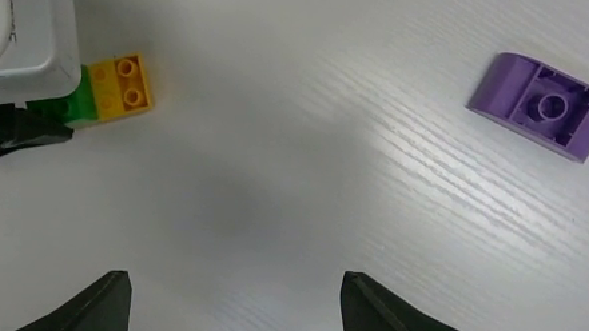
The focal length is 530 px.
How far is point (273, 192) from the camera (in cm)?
30.4
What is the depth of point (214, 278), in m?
0.318
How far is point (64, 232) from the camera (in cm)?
33.2
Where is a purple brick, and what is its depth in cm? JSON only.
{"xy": [545, 104], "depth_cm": 25.4}
